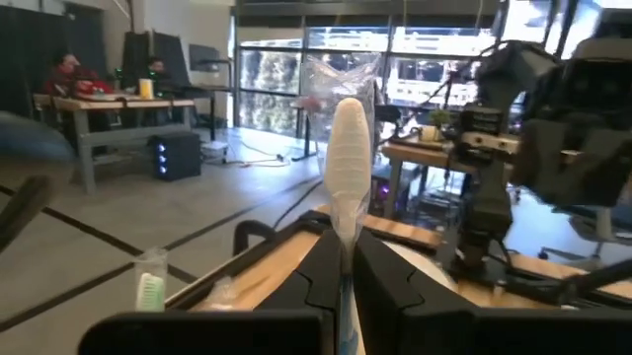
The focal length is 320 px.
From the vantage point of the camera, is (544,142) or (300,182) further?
(300,182)

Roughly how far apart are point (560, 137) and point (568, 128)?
23 mm

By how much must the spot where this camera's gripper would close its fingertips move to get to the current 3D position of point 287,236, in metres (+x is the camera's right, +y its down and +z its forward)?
(-0.076, 0.103, 0.594)

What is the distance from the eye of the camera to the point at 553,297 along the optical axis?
54.6cm

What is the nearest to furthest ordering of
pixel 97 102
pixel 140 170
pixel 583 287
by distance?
pixel 583 287 < pixel 97 102 < pixel 140 170

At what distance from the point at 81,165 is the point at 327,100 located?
3.587 m

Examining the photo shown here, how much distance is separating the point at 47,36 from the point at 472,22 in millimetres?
5178

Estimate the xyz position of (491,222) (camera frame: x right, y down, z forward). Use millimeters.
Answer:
(305, 74, 559)

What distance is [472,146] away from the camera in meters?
0.327

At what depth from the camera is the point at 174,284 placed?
185.9 cm

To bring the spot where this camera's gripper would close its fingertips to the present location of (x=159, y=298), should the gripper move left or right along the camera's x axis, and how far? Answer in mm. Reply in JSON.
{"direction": "left", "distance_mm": 129}

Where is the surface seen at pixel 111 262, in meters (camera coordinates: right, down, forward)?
(-1.320, 0.526, 2.020)

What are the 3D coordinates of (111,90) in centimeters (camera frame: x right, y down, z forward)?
(-211.7, -92.5, 323.9)

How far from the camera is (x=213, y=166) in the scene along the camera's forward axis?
4.176 m

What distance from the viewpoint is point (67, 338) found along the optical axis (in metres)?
1.438

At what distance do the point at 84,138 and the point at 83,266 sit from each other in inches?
57.73

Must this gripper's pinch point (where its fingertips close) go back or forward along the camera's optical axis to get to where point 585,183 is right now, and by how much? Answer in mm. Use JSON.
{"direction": "forward", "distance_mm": 125}

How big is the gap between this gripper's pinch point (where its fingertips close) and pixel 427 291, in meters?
0.047

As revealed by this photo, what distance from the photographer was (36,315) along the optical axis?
5.118 feet

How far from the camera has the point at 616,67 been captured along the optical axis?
23.9 centimetres

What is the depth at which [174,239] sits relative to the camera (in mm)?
2363

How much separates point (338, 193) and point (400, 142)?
2.024 metres

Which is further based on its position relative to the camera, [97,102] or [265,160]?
[265,160]

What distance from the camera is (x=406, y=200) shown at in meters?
2.547

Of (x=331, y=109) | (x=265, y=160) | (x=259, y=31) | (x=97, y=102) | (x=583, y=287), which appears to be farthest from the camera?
(x=259, y=31)

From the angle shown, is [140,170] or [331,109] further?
[140,170]

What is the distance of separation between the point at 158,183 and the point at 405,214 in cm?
260.9
